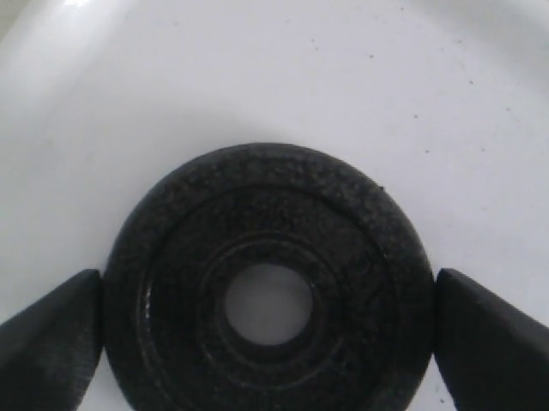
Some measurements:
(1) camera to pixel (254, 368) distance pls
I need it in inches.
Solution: Pixel (254, 368) sits about 4.4 in away.
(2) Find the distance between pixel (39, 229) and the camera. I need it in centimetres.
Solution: 13.4 cm or so.
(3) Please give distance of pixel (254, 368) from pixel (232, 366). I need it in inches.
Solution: My estimate is 0.2 in.
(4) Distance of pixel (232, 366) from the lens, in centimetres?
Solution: 11.1 cm, roughly.
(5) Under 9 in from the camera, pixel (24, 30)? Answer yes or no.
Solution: yes
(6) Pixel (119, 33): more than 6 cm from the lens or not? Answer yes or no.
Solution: yes
